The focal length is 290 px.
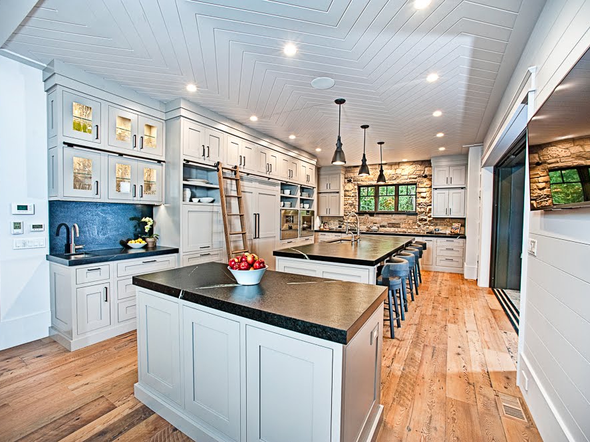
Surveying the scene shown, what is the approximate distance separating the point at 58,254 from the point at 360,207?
22.3 ft

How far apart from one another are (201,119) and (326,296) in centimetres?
333

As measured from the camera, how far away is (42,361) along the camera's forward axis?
2.59m

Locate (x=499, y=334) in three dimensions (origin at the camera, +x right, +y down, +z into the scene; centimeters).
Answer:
(234, 130, 331)

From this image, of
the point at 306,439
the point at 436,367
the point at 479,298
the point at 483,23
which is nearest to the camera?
the point at 306,439

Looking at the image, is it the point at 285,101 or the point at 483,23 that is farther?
the point at 285,101

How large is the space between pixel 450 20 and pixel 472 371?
2851 mm

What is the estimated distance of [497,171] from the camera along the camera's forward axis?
5164 millimetres

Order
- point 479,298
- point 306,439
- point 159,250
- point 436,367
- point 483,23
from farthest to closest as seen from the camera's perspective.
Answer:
point 479,298
point 159,250
point 436,367
point 483,23
point 306,439

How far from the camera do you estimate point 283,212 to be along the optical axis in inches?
235

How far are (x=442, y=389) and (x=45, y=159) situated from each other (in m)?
4.35

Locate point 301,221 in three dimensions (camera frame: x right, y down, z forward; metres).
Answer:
(0.15, 0.02, 6.69)

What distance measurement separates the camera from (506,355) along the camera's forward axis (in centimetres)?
283

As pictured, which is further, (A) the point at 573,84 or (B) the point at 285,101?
(B) the point at 285,101

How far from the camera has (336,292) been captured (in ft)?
5.62

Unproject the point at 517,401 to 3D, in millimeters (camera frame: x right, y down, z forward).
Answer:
(1644, 1332, 2140)

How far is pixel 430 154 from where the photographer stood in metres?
6.69

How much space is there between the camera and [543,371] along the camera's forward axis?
184 cm

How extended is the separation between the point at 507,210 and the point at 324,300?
4.91 m

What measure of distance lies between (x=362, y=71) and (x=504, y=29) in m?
1.14

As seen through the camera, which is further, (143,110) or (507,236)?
(507,236)

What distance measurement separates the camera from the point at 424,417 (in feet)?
6.40

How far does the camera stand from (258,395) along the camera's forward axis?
142cm
